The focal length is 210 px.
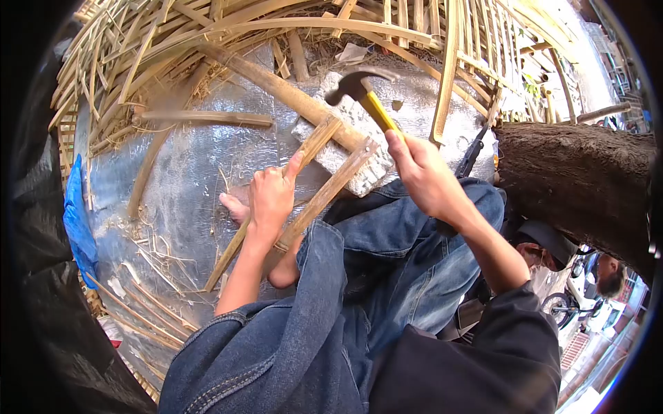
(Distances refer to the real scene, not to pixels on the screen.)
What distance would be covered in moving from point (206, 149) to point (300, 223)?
0.292 meters

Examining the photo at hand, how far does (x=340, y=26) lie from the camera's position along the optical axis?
0.287m

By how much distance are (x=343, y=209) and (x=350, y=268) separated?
12.6 centimetres

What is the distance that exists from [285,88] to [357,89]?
0.177 metres

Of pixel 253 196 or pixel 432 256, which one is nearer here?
pixel 253 196

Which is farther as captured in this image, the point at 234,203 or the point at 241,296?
the point at 234,203

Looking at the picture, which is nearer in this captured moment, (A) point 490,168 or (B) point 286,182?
(B) point 286,182

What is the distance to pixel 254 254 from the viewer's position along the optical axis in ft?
0.999

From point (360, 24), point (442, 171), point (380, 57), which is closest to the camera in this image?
point (442, 171)

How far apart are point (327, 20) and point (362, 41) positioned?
0.642 feet

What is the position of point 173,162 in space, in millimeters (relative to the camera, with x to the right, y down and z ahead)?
(-420, -103, 407)

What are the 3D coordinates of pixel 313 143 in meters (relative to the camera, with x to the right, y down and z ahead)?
(-0.044, -0.102, 0.347)

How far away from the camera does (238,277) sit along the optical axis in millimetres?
299

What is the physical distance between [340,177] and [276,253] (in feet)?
0.597

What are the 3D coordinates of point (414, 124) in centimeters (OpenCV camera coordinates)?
(17.2, -18.1, 44.4)

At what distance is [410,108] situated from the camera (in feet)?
1.440

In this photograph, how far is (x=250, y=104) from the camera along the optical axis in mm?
413

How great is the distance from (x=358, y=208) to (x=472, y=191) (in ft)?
0.748

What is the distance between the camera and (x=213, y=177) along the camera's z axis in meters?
0.418

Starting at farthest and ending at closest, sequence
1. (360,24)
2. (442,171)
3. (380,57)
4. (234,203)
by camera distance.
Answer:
(380,57) > (234,203) > (360,24) > (442,171)

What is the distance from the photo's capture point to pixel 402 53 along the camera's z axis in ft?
1.132

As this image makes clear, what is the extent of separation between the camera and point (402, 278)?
36.9 cm

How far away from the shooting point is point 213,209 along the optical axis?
1.421 ft
